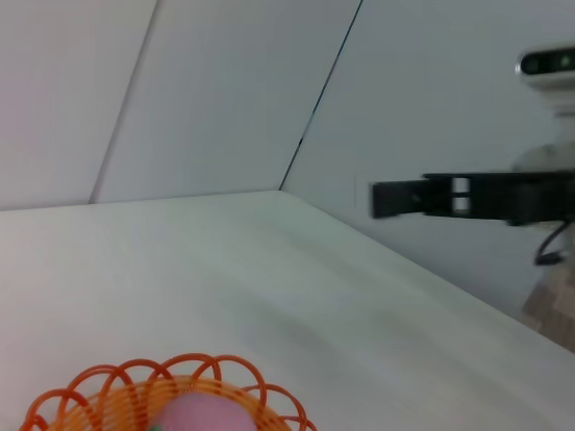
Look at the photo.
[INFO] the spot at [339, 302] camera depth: 25.5 inches
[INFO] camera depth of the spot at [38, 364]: 15.0 inches
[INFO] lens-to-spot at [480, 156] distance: 32.4 inches
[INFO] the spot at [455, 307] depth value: 30.7 inches
